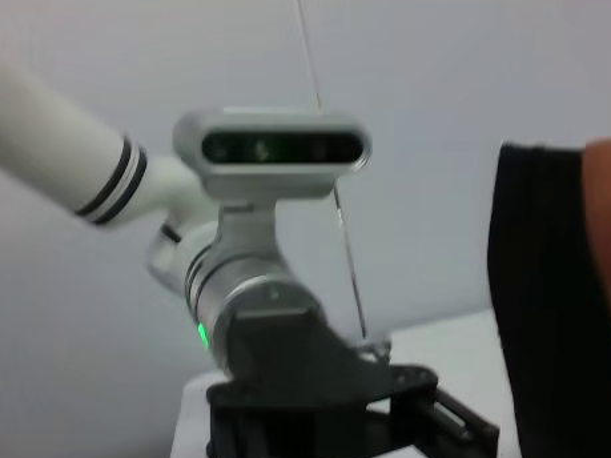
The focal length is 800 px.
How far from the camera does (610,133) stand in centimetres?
85.1

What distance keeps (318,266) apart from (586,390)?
0.553 m

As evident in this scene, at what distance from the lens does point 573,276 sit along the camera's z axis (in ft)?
0.966

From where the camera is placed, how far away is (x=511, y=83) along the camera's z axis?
0.835 metres

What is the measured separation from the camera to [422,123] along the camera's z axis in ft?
2.729

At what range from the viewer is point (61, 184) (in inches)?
18.23

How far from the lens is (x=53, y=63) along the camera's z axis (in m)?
0.800

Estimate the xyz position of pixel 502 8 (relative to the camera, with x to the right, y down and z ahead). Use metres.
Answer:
(0.200, -0.224, 0.825)

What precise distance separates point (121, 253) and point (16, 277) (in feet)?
0.349

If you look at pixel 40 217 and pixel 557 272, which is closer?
pixel 557 272

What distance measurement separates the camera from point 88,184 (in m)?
0.465

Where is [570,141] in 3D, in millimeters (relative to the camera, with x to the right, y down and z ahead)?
(278, -91, 847)

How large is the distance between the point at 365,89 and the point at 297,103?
0.071 m

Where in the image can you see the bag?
[549,362]

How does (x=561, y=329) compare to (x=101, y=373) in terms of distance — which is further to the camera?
(x=101, y=373)

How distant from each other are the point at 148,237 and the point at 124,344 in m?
0.113

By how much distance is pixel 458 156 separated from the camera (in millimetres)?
839

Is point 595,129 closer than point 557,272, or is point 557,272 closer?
point 557,272
